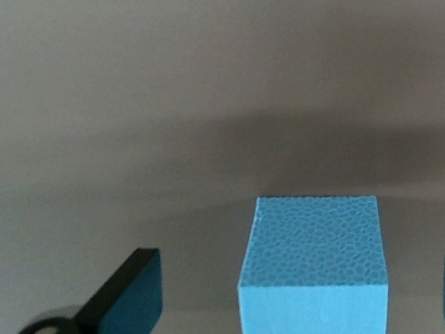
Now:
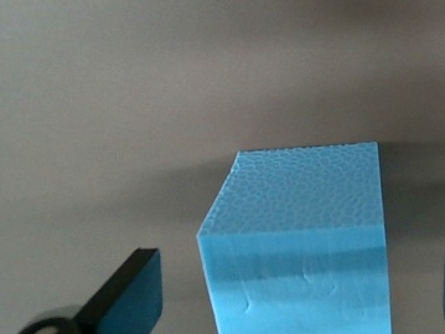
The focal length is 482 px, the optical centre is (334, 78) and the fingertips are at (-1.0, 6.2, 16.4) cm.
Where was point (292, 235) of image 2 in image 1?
[316, 290]
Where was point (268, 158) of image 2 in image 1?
[285, 206]
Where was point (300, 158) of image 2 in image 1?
[313, 209]
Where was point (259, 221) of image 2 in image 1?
[288, 275]
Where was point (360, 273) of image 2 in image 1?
[365, 318]
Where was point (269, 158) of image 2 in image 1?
[286, 207]
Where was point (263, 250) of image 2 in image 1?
[291, 300]
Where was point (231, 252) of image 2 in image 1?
[265, 302]
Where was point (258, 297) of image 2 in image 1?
[282, 332]
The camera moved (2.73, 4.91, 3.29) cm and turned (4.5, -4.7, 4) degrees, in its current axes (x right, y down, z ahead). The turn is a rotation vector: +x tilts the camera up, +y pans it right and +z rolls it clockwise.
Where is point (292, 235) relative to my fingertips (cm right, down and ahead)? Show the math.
Same point in image 1: (316, 290)
Lens distortion: small
Corrected for the turn = (316, 290) rotated by (-4.5, 4.7, -4) degrees = (372, 337)
Disparity in y = 337 - 235 = 102 px
Pixels from centre = 337 - 78 = 259 px
Depth = (focal length · move down - pixels from centre · move ahead) / disparity = (482 · 4.91 - 259 · 3.29) / 102 = (2366.62 - 852.11) / 102 = 1514.51 / 102 = 14.8 cm
Right of the camera = (x - centre x) · depth / focal length = (292 - 334) · 14.8 / 482 = -1.3 cm
Down from the camera = (y - centre y) · depth / focal length = (235 - 78) · 14.8 / 482 = 4.8 cm
From the fingertips = (right, down, depth) - fingertips = (-1.3, 4.8, 14.8) - (-1.0, 6.2, 16.4) = (-0.3, -1.4, -1.6) cm
Between the fingers? maybe
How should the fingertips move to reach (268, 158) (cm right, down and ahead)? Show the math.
Same point in image 1: (285, 206)
Lens distortion: small
Corrected for the turn = (285, 206) rotated by (-4.5, 4.7, -4) degrees = (335, 249)
Disparity in y = 249 - 158 = 91 px
Pixels from centre = 249 - 78 = 171 px
Depth = (focal length · move down - pixels from centre · move ahead) / disparity = (482 · 4.91 - 171 · 3.29) / 91 = (2366.62 - 562.59) / 91 = 1804.03 / 91 = 19.8 cm
Right of the camera = (x - centre x) · depth / focal length = (268 - 334) · 19.8 / 482 = -2.7 cm
Down from the camera = (y - centre y) · depth / focal length = (158 - 78) · 19.8 / 482 = 3.3 cm
From the fingertips = (right, down, depth) - fingertips = (-2.7, 3.3, 19.8) - (-1.0, 6.2, 16.4) = (-1.7, -2.9, 3.4) cm
Between the fingers? no
